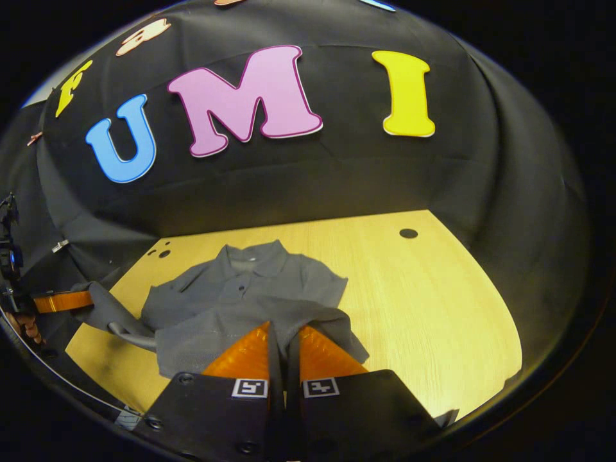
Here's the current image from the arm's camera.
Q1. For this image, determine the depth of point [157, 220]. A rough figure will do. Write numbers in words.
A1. six hundred seventy millimetres

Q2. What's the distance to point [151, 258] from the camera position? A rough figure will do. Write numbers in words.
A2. six hundred fifty-six millimetres

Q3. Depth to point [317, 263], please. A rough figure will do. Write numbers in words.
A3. four hundred eighty millimetres

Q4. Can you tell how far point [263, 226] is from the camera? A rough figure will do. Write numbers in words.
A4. seven hundred twenty-seven millimetres

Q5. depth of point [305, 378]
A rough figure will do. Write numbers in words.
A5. seventy millimetres

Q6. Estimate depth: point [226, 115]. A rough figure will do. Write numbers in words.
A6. four hundred nineteen millimetres

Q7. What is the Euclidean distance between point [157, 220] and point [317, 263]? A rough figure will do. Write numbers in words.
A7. six hundred sixty-eight millimetres

